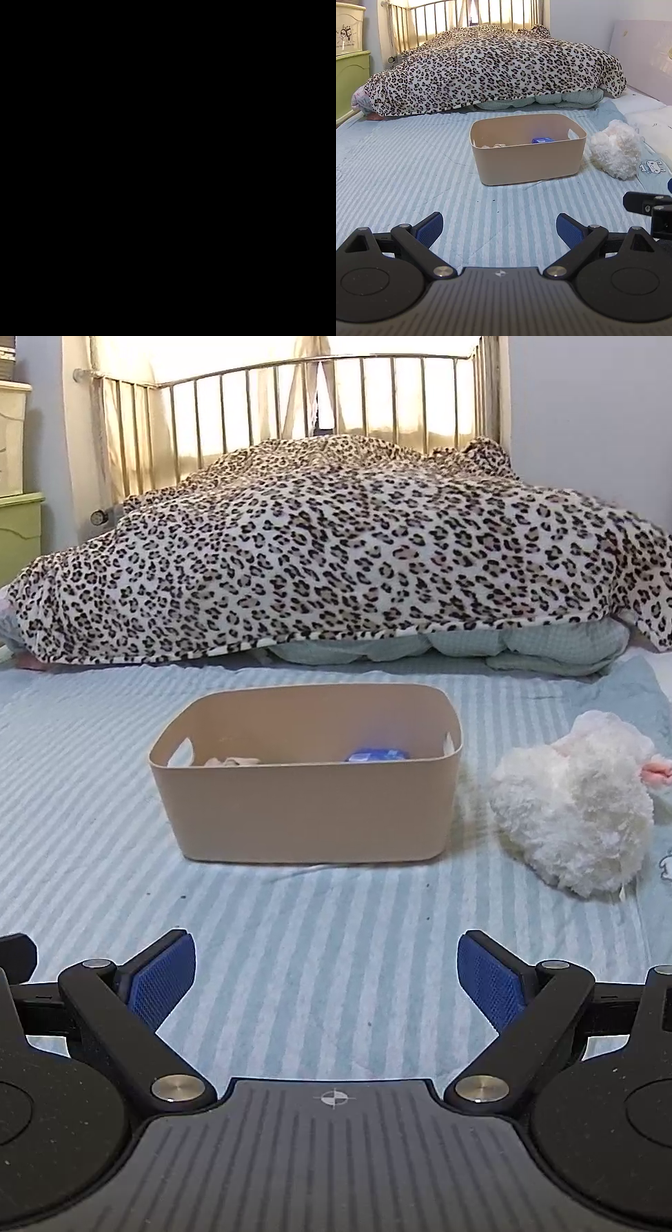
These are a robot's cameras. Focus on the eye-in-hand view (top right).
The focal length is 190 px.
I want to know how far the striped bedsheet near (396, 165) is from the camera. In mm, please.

About 560 mm

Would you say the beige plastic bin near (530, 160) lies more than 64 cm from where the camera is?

No

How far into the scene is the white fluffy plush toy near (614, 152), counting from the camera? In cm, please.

About 46.8 cm

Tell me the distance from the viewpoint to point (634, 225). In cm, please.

About 35.2 cm

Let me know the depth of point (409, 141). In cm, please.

About 69.3 cm

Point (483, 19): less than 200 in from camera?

Yes

